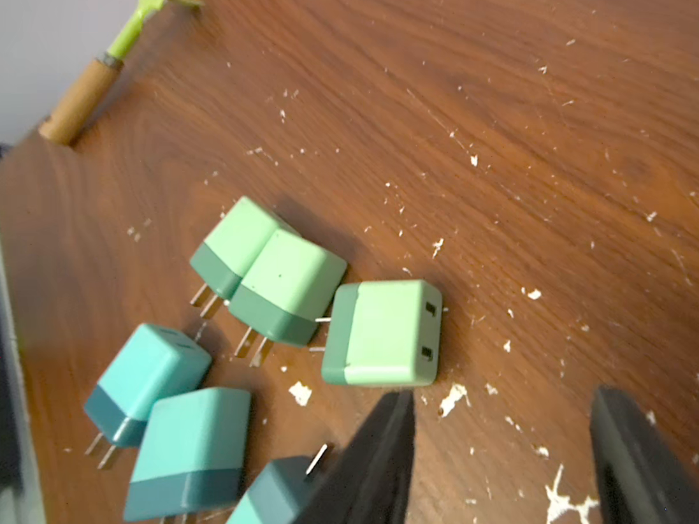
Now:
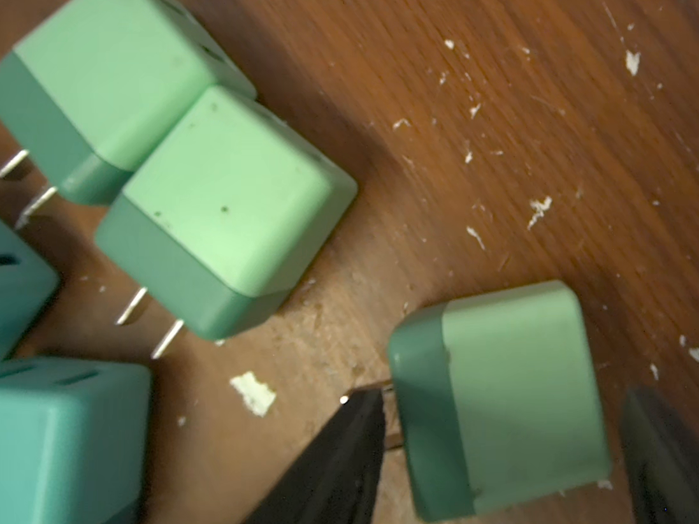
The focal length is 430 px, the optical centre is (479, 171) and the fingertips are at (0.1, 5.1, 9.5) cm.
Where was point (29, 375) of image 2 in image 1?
[198, 390]
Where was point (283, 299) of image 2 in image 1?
[314, 330]
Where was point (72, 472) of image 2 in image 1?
[211, 426]
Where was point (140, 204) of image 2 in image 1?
[247, 285]
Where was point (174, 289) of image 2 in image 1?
[260, 320]
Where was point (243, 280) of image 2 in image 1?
[288, 305]
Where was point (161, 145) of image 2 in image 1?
[256, 259]
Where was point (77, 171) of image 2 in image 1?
[224, 282]
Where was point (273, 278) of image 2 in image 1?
[302, 304]
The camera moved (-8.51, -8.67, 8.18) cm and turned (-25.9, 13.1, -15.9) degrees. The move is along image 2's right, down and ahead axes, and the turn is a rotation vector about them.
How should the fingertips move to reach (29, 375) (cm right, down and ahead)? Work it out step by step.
Match in image 1: (198, 390)
Lens distortion: small
With the camera's turn undone = (198, 390) rotated by (25.9, -13.1, 15.9) degrees = (34, 96)
Shift in y = 96 - 375 = -279 px
Pixels from centre = 96 - 171 = -75 px
Depth = (focal length * move down - pixels from centre * move ahead) / shift = (430 * (-8.67) - (-75) * 8.18) / (-279) = (-3728.1 - (-613.5)) / (-279) = -3114.6 / (-279) = 11.2 cm
Right of the camera: about -11.8 cm
Down from the camera: about 5.0 cm
From the fingertips = (right, down, depth) - fingertips = (-11.8, 5.0, 11.2) - (0.1, 5.1, 9.5) = (-11.9, -0.1, 1.7) cm
Between the fingers? no
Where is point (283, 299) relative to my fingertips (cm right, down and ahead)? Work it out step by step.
Match in image 1: (314, 330)
Lens distortion: small
With the camera's turn undone = (314, 330) rotated by (25.9, -13.1, 15.9) degrees = (183, 67)
Shift in y = 67 - 299 = -232 px
Pixels from centre = 67 - 171 = -104 px
Depth = (focal length * move down - pixels from centre * move ahead) / shift = (430 * (-8.67) - (-104) * 8.18) / (-232) = (-3728.1 - (-850.72)) / (-232) = -2877.38 / (-232) = 12.4 cm
Right of the camera: about -5.7 cm
Down from the camera: about 3.5 cm
From the fingertips = (right, down, depth) - fingertips = (-5.7, 3.5, 12.4) - (0.1, 5.1, 9.5) = (-5.8, -1.6, 2.9) cm
Between the fingers? no
